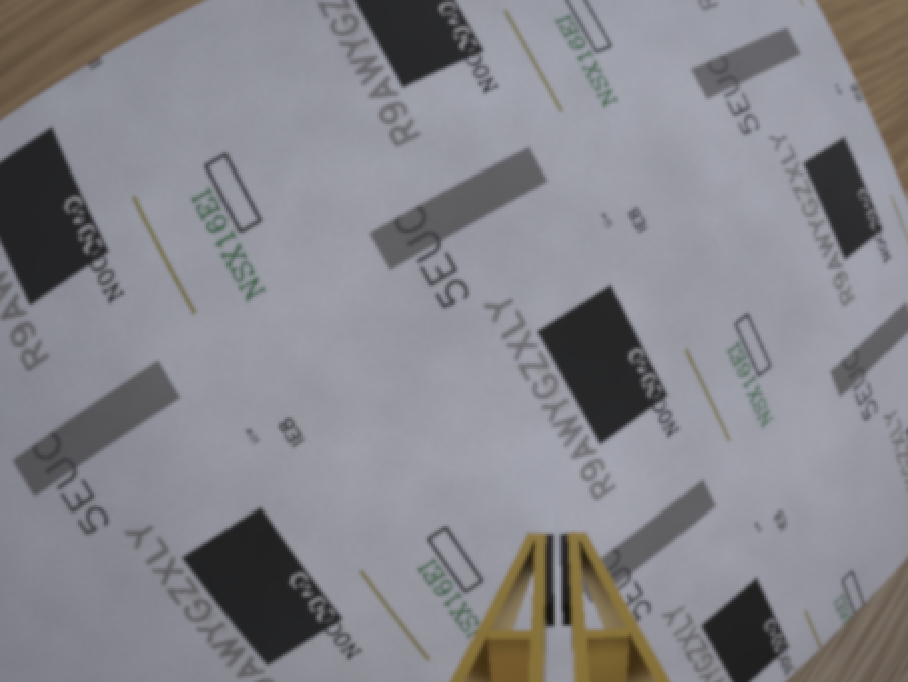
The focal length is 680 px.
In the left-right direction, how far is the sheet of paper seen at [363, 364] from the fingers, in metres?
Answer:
Left: 0.04 m
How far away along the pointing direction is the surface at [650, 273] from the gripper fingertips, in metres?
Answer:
Roughly 0.05 m
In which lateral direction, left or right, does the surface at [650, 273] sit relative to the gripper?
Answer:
Right
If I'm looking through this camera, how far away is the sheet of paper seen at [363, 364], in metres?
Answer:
Roughly 0.12 m
